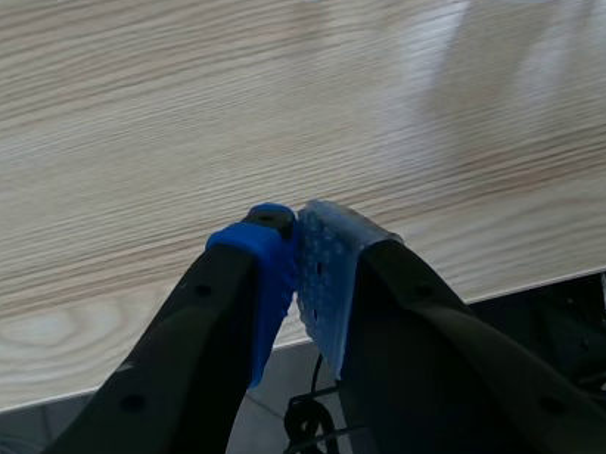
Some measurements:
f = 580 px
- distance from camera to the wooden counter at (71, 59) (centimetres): 26.5
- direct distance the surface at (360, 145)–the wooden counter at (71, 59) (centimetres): 14.3
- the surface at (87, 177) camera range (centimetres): 25.0
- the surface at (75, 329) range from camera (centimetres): 23.5
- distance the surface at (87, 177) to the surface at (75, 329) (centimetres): 6.6
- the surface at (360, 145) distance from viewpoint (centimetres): 24.4
